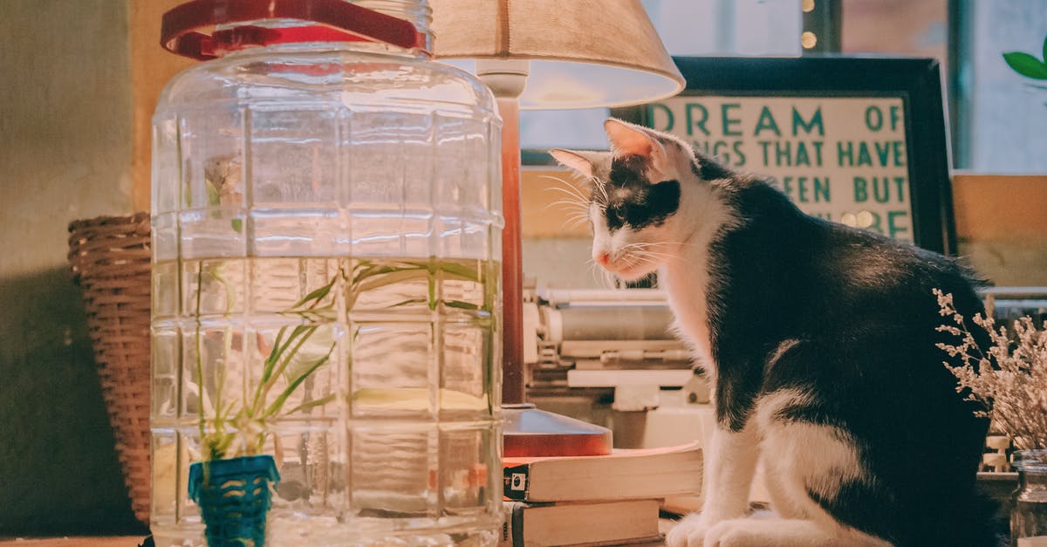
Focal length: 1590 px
Planning a pinch grasp: is the lamp stem narrower than the 0.03 metres finger gap? Yes or no? Yes.
I'd like the real length of the lamp stem, please. Use a full sentence. End to end, the lamp stem spans about 0.26 metres.
Guess the length of the wicker basket. Use a full sentence. The actual length of the wicker basket is close to 0.27 metres.
